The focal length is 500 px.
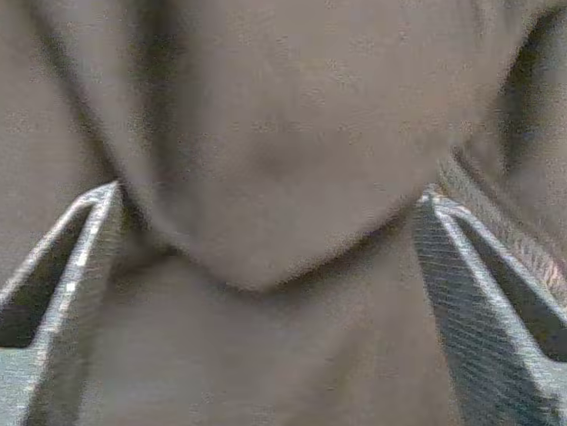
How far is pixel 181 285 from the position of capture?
188 mm

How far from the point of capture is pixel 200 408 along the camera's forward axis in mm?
182

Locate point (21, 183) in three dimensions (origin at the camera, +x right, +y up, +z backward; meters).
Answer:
(-0.099, 0.011, -0.179)

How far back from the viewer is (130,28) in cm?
19.3

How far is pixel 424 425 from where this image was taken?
0.715 feet

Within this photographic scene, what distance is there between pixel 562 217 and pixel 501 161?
0.035 m

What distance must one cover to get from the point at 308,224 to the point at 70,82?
0.111m

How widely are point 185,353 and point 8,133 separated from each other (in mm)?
107

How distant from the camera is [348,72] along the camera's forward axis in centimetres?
21.9

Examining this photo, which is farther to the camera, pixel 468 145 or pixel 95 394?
pixel 468 145

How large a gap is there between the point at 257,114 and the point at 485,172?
4.06 inches

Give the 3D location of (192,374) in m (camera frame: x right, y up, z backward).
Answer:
(-0.034, -0.060, -0.182)

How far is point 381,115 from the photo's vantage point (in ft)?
0.728

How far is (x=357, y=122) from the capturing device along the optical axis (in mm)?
218

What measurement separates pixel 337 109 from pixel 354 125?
1.0 centimetres

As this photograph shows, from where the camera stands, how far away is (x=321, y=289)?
202 mm

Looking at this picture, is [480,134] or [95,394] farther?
[480,134]

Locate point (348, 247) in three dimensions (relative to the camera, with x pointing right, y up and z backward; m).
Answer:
(0.026, -0.014, -0.208)

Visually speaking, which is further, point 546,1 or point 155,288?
point 546,1

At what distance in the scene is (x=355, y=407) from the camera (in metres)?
0.206
